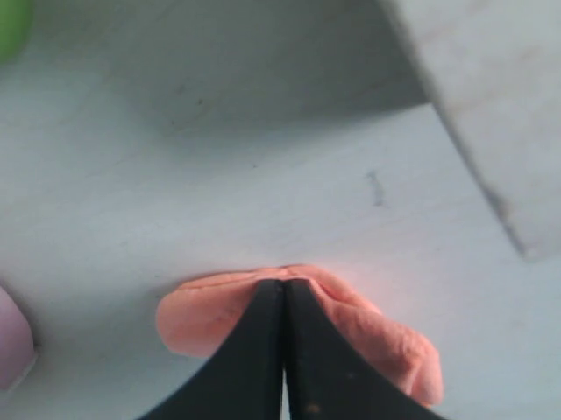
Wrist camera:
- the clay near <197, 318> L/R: left
